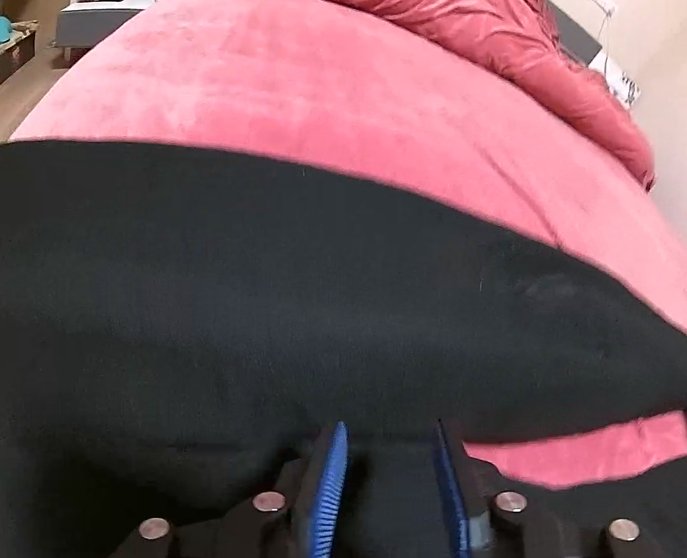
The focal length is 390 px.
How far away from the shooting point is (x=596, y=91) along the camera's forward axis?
107.8cm

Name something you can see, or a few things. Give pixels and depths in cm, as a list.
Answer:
- pink bed cover [285,94]: 35.9 cm
- bunched pink duvet [459,5]: 86.2 cm

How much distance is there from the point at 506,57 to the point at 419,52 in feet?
1.371

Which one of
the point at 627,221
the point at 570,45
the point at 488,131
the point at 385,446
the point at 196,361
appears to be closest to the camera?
the point at 196,361

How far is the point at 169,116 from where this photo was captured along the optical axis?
0.941 ft

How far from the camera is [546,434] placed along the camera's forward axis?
0.213 meters

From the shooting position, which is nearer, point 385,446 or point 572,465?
point 385,446

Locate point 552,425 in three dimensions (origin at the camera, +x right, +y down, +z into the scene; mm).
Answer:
(135, 94, 212)

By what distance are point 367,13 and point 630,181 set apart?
1054mm

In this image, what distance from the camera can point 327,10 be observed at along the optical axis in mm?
701

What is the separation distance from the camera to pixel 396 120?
0.412 m

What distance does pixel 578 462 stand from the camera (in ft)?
0.702

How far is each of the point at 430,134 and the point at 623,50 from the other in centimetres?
253.3

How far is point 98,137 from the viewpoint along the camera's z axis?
0.824 feet

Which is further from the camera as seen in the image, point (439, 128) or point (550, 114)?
point (550, 114)

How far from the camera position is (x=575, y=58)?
5.553 feet

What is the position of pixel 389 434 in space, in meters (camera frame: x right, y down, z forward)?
(0.020, 0.070, 0.163)

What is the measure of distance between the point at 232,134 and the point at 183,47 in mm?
214
